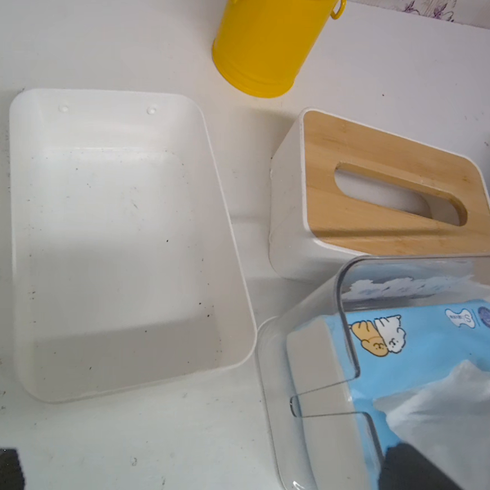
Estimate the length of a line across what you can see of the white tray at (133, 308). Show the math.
Real span ≈ 18.6 cm
Edges: (129, 91), (135, 386)
Span in the image = sqrt((135 - 129)^2 + (386 - 91)^2) = 295 px
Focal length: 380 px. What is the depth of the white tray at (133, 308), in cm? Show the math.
Depth = focal length * real span / span in the image = 380 * 18.6 / 295 = 24.0 cm
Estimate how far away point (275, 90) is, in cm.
37.8
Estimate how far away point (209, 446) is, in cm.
23.7
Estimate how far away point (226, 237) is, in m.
0.24
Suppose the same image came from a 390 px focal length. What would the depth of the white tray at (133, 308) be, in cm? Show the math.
Depth = focal length * real span / span in the image = 390 * 18.6 / 295 = 24.6 cm
